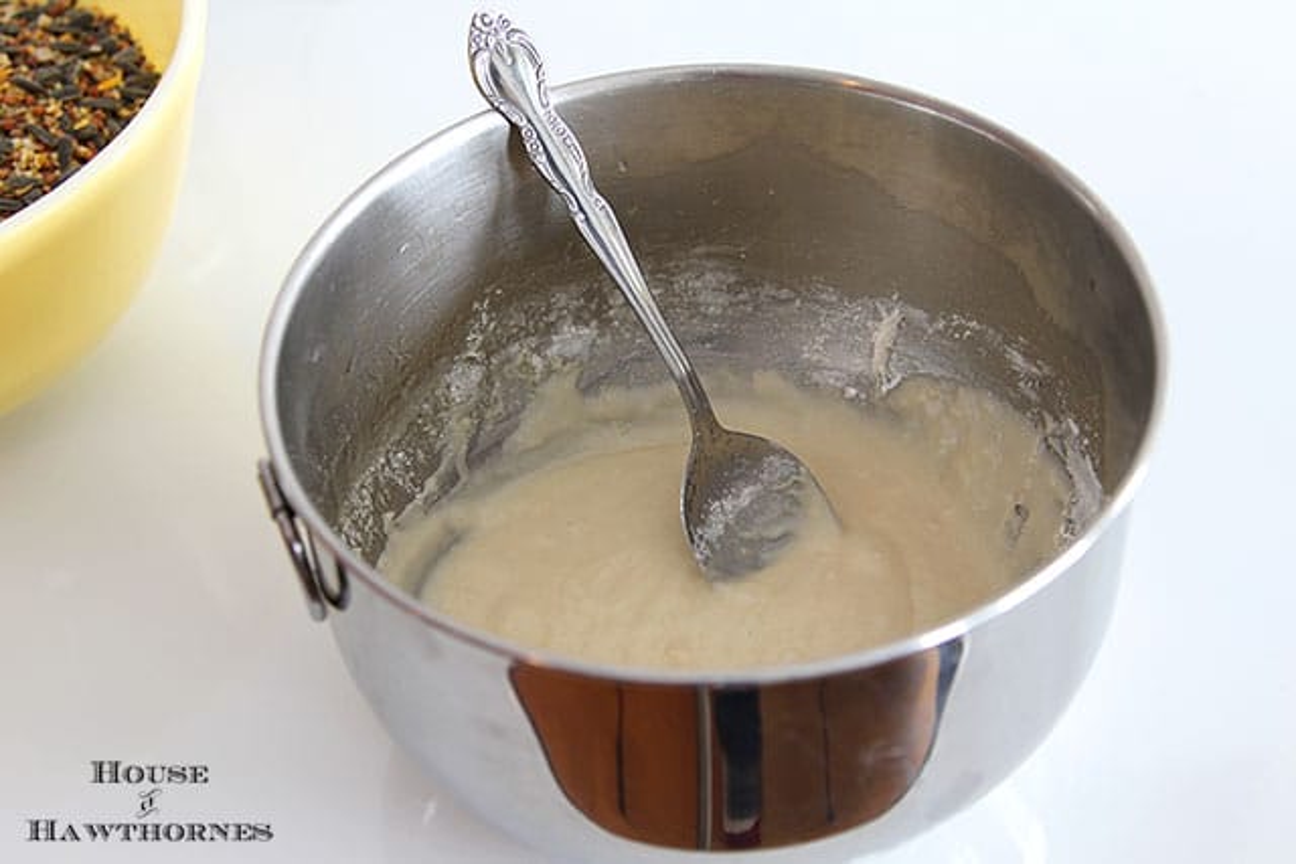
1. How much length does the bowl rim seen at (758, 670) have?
Approximately 0.192 m.
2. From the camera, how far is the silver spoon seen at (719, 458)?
Approximately 0.717 m.
